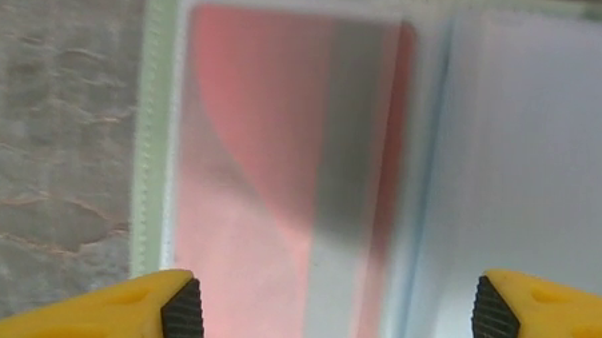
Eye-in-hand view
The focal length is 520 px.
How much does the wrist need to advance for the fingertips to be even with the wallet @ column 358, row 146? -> Looks like 1.2 in.
